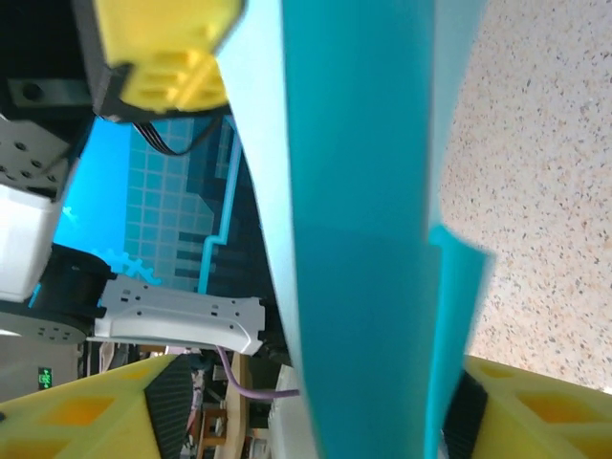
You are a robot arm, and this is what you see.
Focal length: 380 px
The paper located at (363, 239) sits 5.8 centimeters from the camera.
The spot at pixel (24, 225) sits 27.7 centimeters from the camera.
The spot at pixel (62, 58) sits 13.3 centimeters from the camera.
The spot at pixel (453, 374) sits 6.8 centimeters from the camera.
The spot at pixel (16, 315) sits 35.5 centimeters from the camera.
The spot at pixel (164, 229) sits 75.5 centimeters from the camera.
